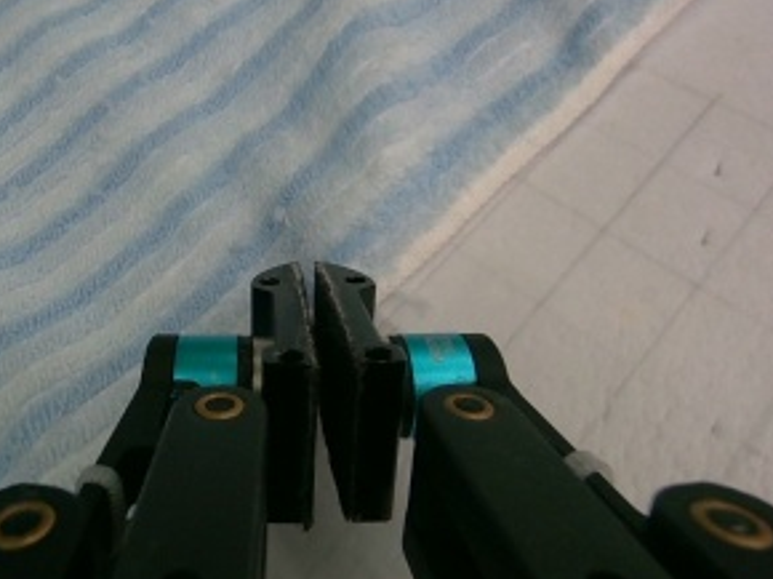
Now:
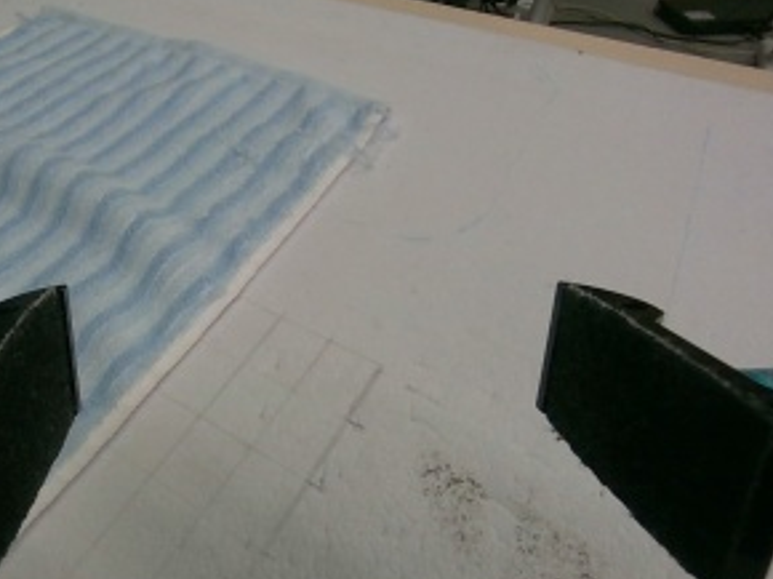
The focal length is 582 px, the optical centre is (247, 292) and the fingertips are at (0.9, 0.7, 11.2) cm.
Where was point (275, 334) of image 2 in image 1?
[709, 121]
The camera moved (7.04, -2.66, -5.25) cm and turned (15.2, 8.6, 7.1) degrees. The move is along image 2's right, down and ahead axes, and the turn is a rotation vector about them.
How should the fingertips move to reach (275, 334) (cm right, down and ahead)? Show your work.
Same point in image 1: (709, 121)
Lens distortion: small
Without the rotation = (709, 121) rotated by (-15.2, -8.6, -7.1) degrees = (552, 245)
Parallax in x = 552 - 275 = 277 px
Pixels from centre = 552 - 247 = 305 px
Depth = (focal length × move right - pixels from centre × move ahead) / parallax = (582 × 7.04 - 305 × (-5.25)) / 277 = (4097.28 - (-1601.25)) / 277 = 5698.53 / 277 = 20.6 cm
Right of the camera = (x - centre x) × depth / focal length = (275 - 247) × 20.6 / 582 = 1.0 cm
Down from the camera = (y - centre y) × depth / focal length = (334 - 292) × 20.6 / 582 = 1.5 cm
Offset = (right, down, depth) - fingertips = (1.0, 1.5, 20.6) - (0.9, 0.7, 11.2) = (0.1, 0.8, 9.4) cm
Between the fingers? no
